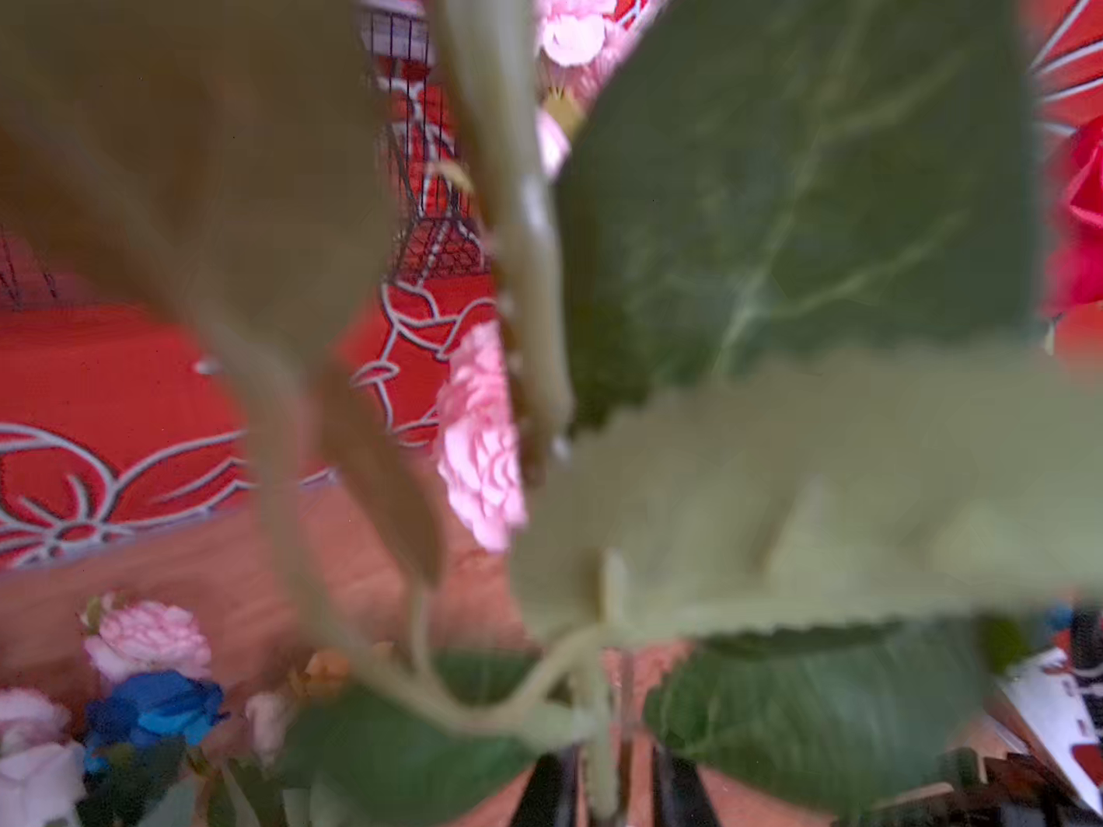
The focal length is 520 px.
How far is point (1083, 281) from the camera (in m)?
0.17
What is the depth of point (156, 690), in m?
0.33
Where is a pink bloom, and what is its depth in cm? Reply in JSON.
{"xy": [148, 636], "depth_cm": 34.8}
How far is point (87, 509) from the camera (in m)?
0.44
